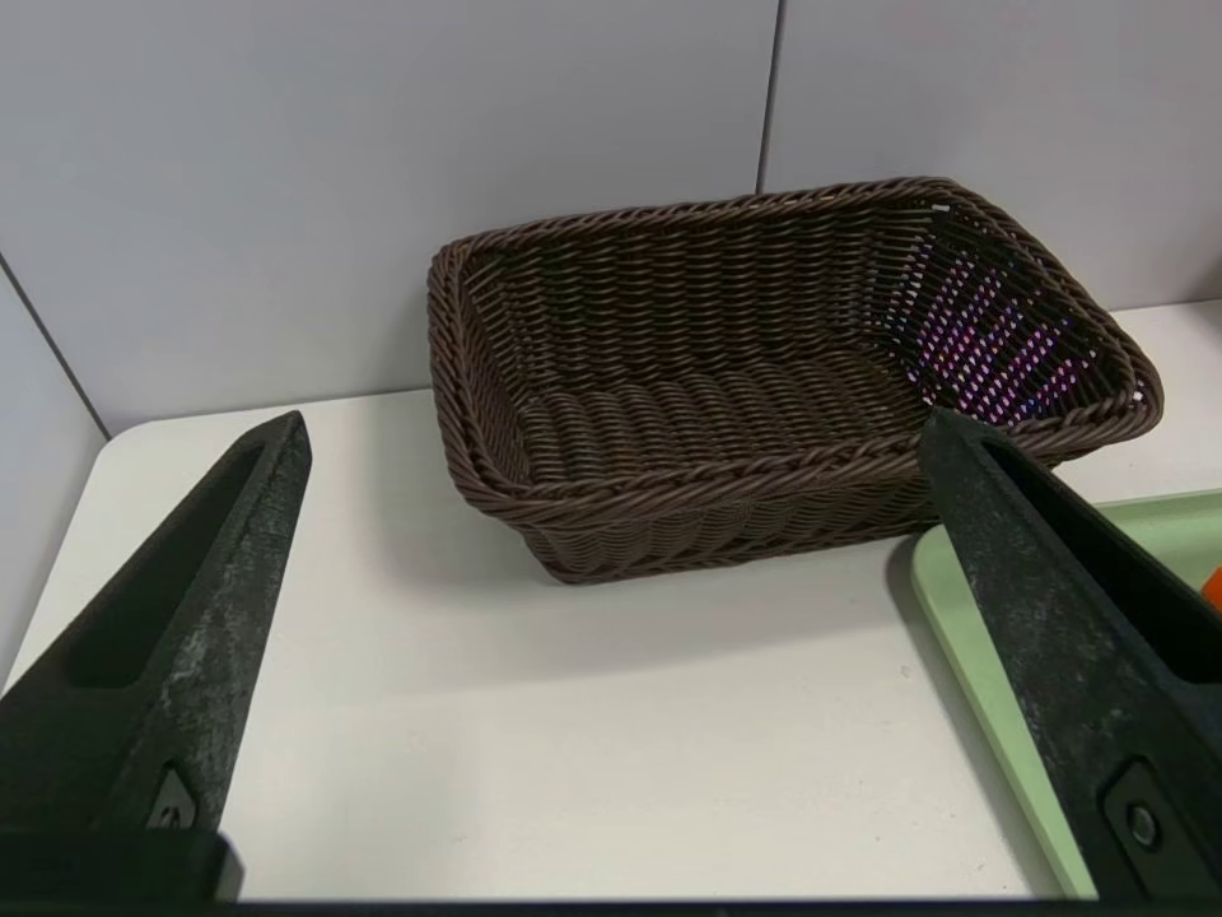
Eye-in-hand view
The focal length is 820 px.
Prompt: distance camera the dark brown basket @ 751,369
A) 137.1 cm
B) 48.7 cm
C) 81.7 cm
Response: B) 48.7 cm

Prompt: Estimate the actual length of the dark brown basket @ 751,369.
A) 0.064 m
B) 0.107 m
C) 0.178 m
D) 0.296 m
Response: D) 0.296 m

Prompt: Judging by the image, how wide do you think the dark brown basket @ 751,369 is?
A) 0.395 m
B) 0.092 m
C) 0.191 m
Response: C) 0.191 m

